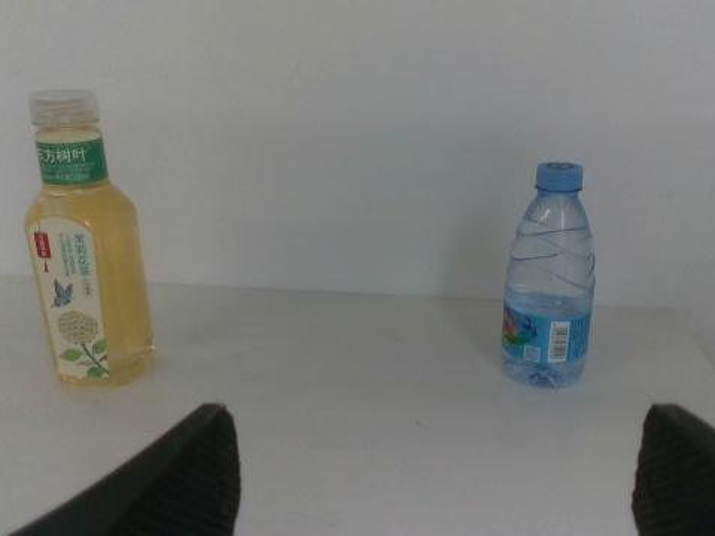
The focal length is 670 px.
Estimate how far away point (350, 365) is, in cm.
53.6
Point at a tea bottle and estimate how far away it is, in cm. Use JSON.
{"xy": [81, 246], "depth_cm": 44.5}
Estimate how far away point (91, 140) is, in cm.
44.2
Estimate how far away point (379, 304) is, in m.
0.65
